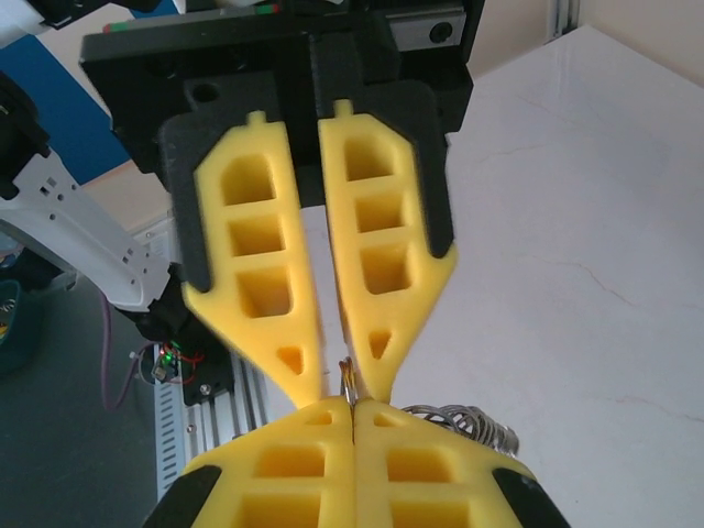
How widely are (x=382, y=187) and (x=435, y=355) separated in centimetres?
43.6

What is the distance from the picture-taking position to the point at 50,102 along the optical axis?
2.040ft

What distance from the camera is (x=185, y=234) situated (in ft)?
0.288

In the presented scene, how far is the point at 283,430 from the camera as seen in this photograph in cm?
7.5

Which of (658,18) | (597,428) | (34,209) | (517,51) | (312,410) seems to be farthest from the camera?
(517,51)

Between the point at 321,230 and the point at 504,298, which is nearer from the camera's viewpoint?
the point at 504,298

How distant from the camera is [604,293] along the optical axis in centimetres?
47.6

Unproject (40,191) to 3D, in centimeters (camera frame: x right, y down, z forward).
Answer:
(-26.1, -6.1, 36.1)

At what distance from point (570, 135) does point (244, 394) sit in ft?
1.879

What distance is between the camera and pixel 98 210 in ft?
1.387

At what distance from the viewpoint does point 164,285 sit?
19.81 inches

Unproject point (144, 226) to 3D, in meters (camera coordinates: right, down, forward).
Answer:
(-0.385, -0.071, 0.808)

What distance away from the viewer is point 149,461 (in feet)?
1.778

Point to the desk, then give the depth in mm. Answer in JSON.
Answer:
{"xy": [572, 275], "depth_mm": 499}

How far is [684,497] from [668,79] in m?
0.551

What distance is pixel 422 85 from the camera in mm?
95

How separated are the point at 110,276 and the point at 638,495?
1.770 feet

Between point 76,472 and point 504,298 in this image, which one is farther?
point 76,472

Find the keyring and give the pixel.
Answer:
(348, 376)
